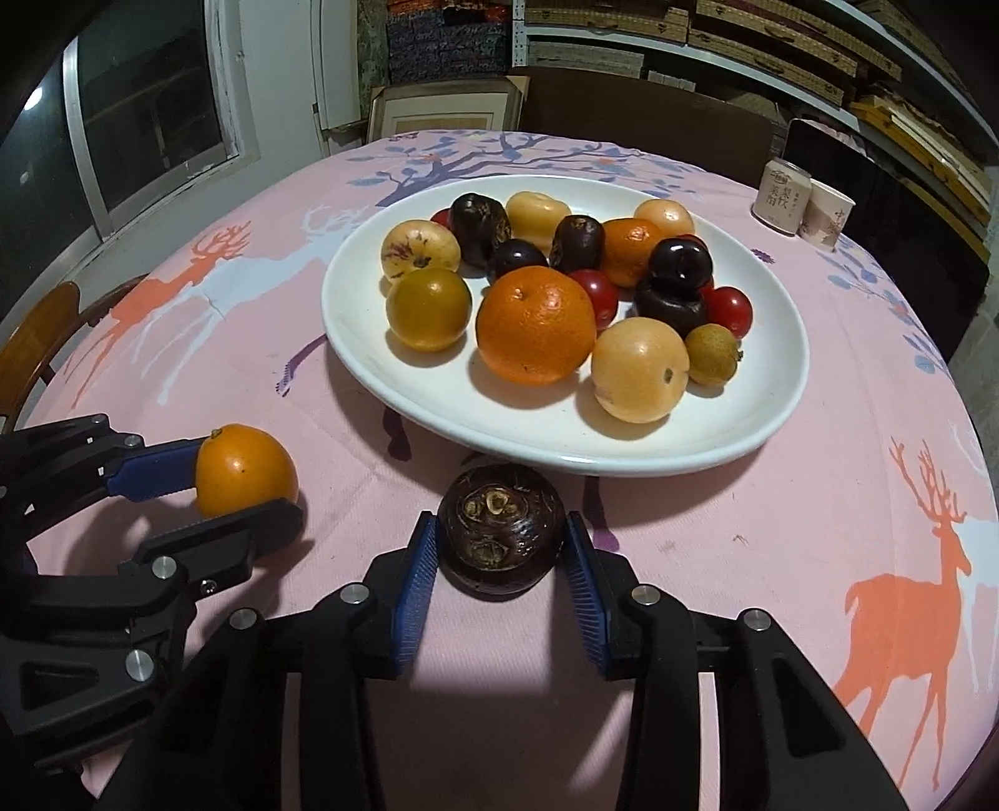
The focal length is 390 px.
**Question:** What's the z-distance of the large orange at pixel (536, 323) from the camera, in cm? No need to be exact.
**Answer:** 13 centimeters

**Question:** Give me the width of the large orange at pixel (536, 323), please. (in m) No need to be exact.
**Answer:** 0.04 meters

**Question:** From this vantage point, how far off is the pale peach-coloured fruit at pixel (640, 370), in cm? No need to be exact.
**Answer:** 13 centimeters

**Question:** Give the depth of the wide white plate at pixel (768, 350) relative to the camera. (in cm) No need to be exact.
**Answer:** 16 centimeters

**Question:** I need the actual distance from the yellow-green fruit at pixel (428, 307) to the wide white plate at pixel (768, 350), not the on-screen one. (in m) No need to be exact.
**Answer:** 0.17 meters

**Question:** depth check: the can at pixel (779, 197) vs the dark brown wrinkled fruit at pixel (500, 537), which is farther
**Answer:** The can

